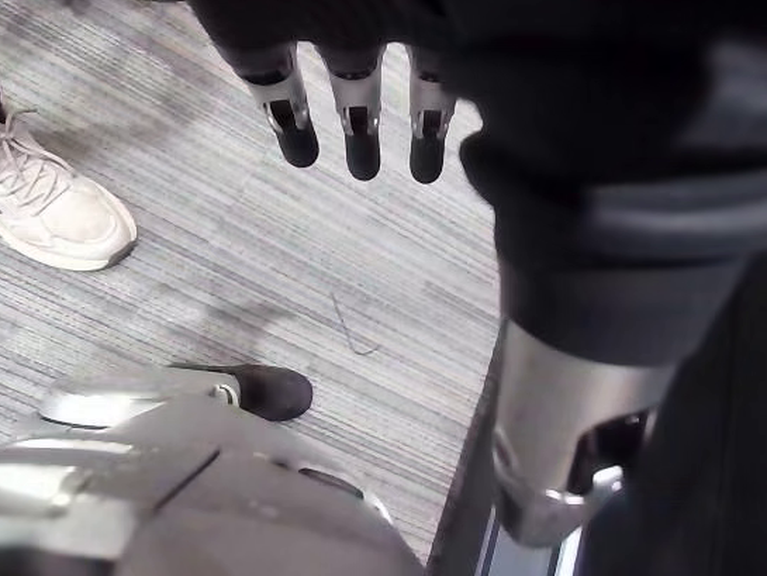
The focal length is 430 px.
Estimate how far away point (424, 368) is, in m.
0.620
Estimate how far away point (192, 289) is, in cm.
53.9
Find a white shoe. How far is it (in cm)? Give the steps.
Position in the image: (59, 218)
Edges: (9, 243), (71, 168)
Apparent size = √((71 - 9)² + (243 - 168)²) = 97 px
Actual size ≈ 10.6 cm
Depth = focal length · actual size / apparent size = 430 · 10.6 / 97 = 47.0 cm
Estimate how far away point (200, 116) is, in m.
0.605
